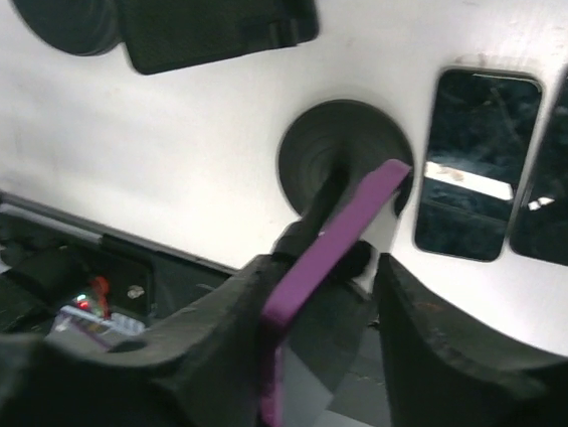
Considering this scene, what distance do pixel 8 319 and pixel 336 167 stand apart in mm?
322

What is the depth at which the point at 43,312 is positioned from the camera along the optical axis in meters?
0.442

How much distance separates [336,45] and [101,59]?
208 millimetres

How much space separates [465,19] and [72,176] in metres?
0.390

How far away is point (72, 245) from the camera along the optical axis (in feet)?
1.634

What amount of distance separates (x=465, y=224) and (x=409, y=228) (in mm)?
46

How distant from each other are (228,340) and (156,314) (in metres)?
0.457

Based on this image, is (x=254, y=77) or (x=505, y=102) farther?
(x=254, y=77)

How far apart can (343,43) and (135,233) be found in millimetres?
285

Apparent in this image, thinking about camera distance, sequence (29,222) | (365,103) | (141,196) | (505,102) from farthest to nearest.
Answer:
(29,222) → (141,196) → (365,103) → (505,102)

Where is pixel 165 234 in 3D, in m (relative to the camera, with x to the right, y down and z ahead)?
(-0.117, 0.020, 0.449)

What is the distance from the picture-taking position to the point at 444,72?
29.1 cm

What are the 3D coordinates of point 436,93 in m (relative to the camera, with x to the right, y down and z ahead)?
(0.109, -0.086, 0.298)

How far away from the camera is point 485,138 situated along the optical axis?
298mm

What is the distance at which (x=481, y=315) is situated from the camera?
367mm

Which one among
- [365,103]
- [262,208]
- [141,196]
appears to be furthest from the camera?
[141,196]

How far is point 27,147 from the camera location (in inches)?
18.19

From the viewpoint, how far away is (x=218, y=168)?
395mm

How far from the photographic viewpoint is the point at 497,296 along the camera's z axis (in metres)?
0.354

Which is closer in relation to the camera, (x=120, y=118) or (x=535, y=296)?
(x=535, y=296)

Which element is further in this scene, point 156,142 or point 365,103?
point 156,142

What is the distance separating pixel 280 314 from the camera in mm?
106

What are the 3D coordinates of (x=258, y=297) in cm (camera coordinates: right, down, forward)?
(-0.6, 2.0, 10.4)
